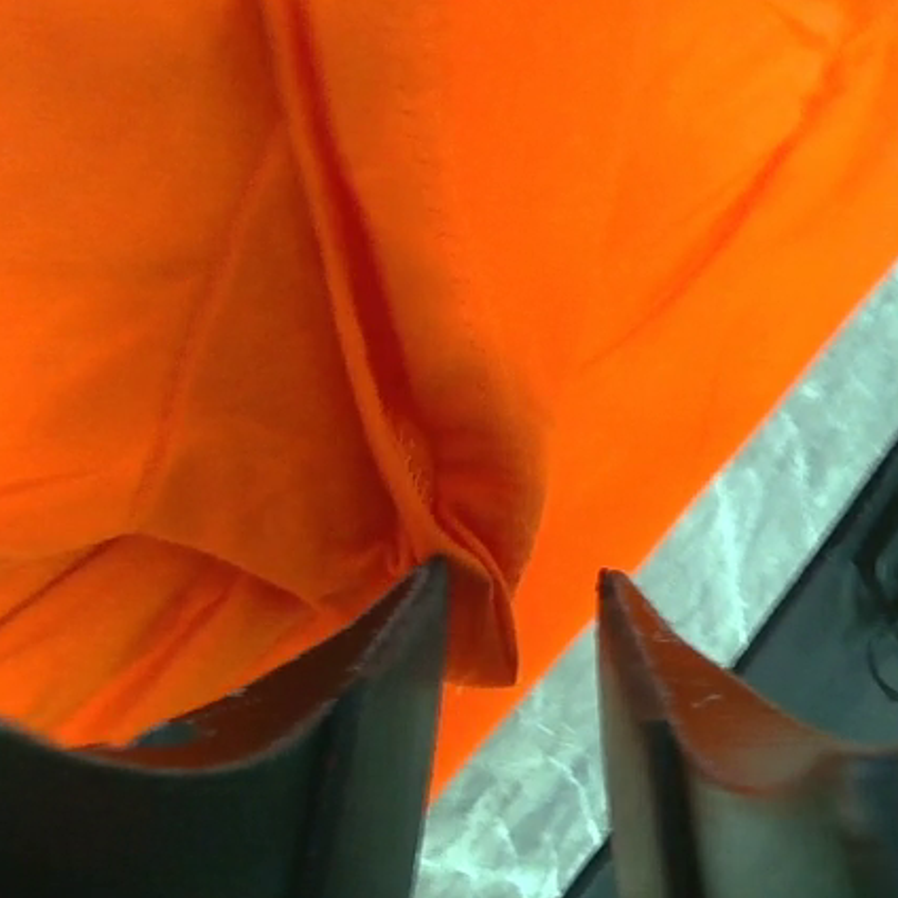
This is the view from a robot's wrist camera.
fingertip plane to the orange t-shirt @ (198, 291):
1.0 inches
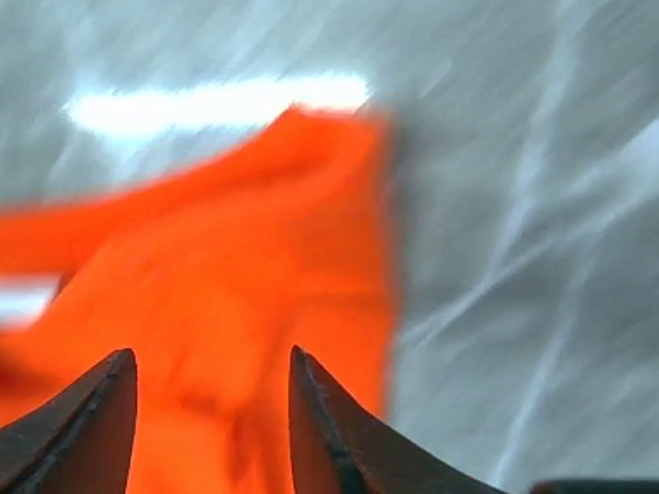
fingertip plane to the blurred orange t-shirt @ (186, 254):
2.0 inches
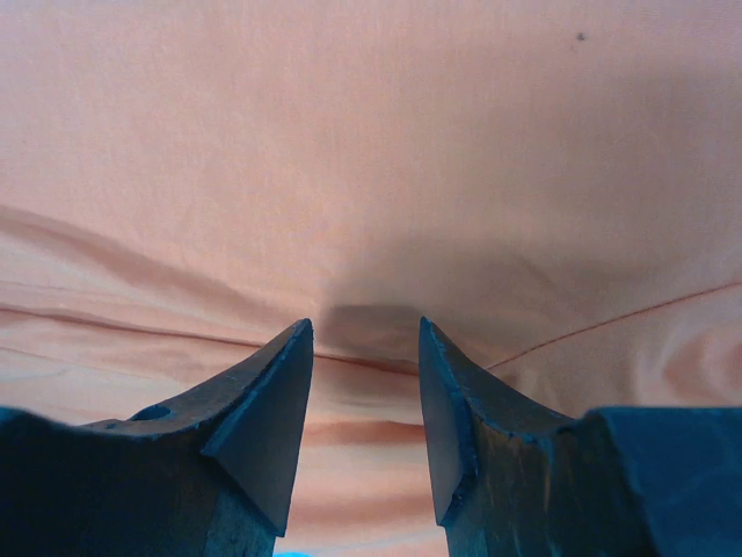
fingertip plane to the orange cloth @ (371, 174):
1.5 inches
